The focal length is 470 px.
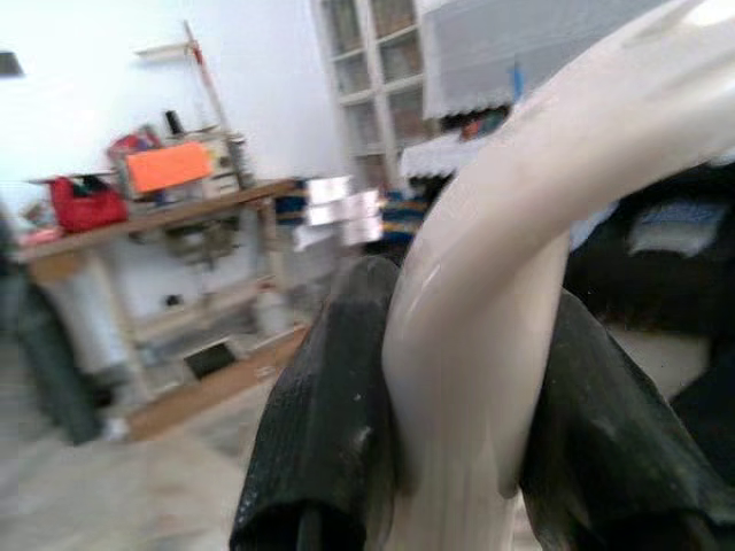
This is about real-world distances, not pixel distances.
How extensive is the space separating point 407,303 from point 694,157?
0.137 feet

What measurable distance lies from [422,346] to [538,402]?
19 millimetres

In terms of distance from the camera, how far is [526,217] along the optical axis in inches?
2.32

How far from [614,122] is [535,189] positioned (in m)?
0.012

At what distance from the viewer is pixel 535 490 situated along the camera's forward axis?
0.064m

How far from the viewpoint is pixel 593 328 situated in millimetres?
69

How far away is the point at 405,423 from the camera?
64 mm

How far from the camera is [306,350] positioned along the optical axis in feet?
0.215

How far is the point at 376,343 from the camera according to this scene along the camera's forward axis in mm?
61

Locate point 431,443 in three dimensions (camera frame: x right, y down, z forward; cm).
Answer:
(0.9, 2.5, 6.4)

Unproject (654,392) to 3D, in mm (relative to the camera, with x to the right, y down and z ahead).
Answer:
(37, 16, 60)

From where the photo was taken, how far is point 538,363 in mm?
61

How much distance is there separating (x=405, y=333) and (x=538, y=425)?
0.075ft

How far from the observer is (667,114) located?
0.055 metres

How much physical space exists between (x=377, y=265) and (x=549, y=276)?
0.080ft

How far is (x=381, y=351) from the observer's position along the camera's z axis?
0.200 feet

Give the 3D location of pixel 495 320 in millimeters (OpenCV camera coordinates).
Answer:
(16, 6, 56)

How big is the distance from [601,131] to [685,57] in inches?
0.43
